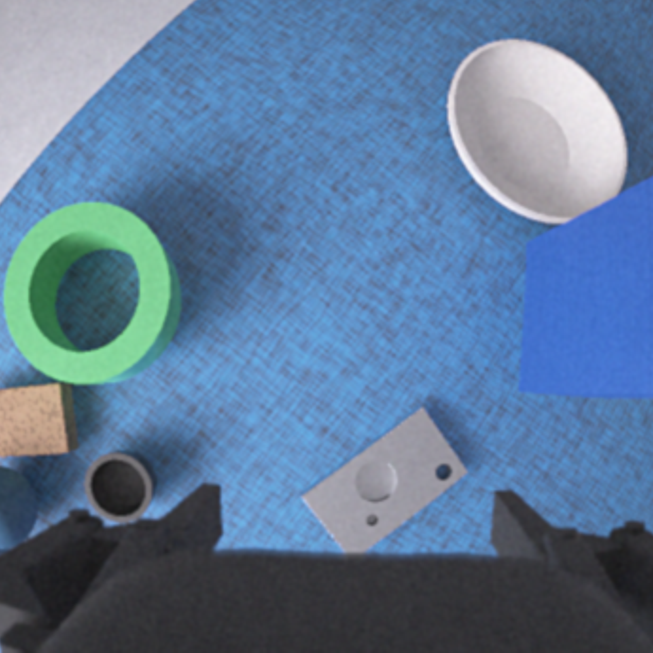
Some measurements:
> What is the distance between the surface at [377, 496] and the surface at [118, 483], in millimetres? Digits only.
180
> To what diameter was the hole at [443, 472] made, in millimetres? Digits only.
13
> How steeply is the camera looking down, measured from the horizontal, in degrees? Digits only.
81
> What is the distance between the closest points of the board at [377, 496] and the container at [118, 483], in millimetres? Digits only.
97
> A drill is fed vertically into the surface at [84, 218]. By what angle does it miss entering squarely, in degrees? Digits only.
0
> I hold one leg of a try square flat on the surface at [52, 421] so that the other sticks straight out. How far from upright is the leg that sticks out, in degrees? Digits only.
0
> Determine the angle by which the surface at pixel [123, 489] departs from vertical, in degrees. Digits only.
90
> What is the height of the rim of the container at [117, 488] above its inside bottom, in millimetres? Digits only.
26
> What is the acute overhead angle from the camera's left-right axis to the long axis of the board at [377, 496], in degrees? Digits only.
35
